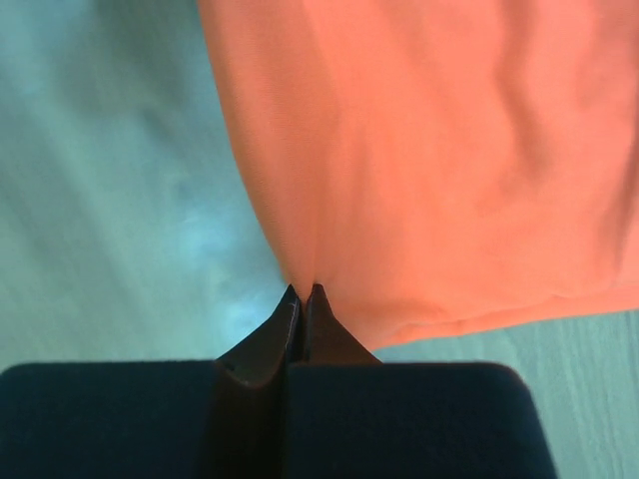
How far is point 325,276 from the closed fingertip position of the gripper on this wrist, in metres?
0.037

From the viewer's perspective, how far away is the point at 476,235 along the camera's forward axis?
18.2cm

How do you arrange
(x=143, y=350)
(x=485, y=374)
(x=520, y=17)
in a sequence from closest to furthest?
(x=485, y=374), (x=520, y=17), (x=143, y=350)

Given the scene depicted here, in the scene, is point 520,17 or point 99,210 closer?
point 520,17

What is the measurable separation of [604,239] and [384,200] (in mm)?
107

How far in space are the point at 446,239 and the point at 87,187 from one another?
0.544ft

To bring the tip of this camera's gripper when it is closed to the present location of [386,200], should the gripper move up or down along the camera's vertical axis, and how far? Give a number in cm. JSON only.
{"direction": "up", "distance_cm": 3.8}

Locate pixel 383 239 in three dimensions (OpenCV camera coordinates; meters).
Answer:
(0.028, -0.001, 0.181)

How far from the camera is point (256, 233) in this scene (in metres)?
0.185

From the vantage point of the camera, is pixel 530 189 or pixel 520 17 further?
pixel 530 189

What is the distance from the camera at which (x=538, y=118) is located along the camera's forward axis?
0.163 m

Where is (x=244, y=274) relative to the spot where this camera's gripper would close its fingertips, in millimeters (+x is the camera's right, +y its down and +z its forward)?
(-32, -3, 42)

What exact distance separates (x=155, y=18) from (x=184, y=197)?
74 mm

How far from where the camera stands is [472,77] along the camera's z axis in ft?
0.520

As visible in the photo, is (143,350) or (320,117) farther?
(143,350)

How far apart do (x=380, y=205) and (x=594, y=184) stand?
9.6cm

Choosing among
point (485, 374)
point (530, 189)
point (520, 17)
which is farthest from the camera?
point (530, 189)

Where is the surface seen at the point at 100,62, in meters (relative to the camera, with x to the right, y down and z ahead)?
(-0.093, -0.075, 0.162)

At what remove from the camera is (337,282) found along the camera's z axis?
0.612ft

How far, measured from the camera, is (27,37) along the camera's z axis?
6.22 inches

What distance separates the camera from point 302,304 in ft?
0.397

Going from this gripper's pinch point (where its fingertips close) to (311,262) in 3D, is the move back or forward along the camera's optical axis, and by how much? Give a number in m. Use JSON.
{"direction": "forward", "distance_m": 0.024}

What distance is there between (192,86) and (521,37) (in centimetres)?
13.6

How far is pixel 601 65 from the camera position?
0.159 meters

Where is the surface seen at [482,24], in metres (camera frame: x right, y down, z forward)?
(0.063, -0.085, 0.152)

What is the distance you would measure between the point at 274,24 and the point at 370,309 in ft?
0.430

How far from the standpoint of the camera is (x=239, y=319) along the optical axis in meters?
0.197
